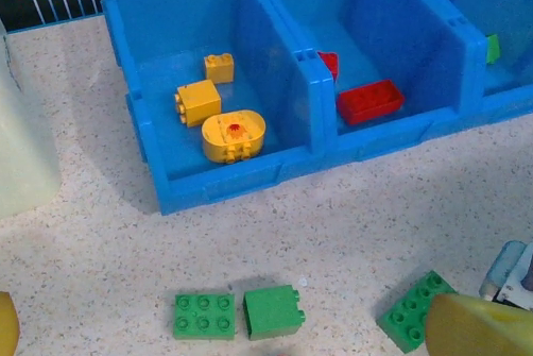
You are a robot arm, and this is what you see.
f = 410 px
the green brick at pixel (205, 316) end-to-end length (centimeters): 4.6
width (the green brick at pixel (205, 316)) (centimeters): 3.2
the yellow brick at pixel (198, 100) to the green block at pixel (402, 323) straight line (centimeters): 27.4
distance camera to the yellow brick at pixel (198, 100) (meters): 0.428
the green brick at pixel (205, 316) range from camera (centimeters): 32.6
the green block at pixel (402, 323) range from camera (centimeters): 32.2
